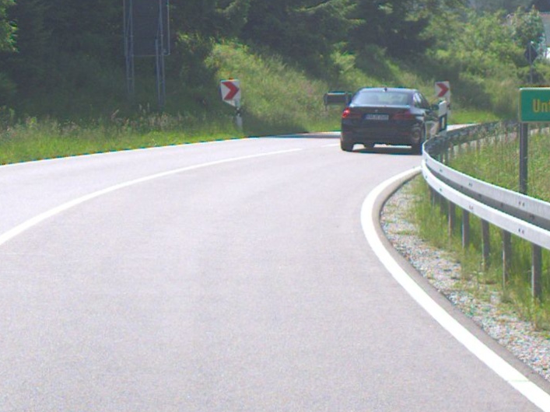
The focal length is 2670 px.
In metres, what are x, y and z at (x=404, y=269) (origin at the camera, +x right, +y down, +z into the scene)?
(1.07, 0.52, 22.35)

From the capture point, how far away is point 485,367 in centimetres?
1466

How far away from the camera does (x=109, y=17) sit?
7703 cm

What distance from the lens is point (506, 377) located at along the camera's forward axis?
14141mm

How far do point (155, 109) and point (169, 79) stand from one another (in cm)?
525

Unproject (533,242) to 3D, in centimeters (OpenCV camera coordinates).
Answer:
(202, 28, 2101)

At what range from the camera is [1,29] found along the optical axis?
203 feet

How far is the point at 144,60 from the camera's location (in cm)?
7621

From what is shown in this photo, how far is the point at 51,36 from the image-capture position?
68927 mm

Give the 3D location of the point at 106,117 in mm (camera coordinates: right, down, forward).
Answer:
(-4217, -2197, 66492)

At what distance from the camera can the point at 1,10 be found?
2424 inches

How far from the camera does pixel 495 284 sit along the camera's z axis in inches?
817

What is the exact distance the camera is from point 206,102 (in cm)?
7359
